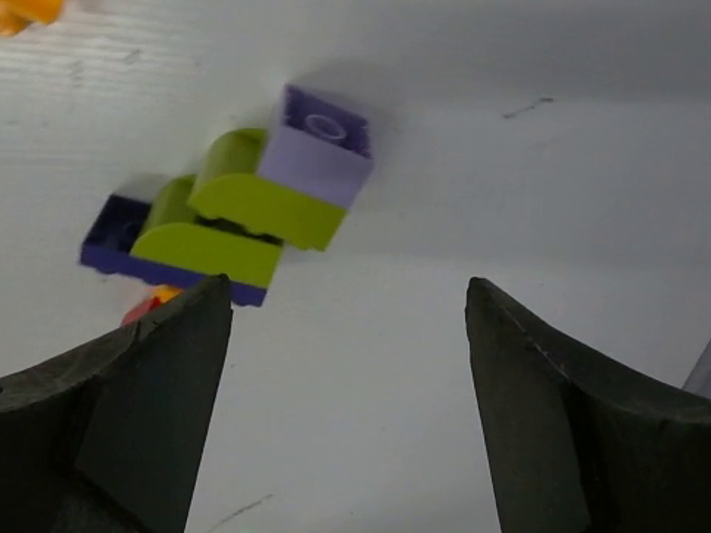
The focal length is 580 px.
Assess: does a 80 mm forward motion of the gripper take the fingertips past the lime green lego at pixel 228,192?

yes

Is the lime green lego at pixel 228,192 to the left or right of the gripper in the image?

left

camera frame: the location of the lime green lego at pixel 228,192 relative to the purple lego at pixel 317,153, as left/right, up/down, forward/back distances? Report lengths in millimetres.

left by 28 mm, down by 11 mm and forward by 6 mm

